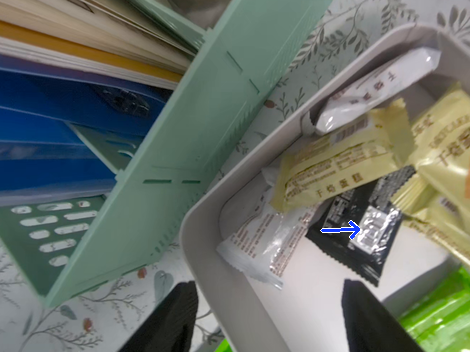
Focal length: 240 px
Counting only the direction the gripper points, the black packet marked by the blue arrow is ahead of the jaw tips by 6.1 cm.
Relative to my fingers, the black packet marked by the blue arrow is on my right.
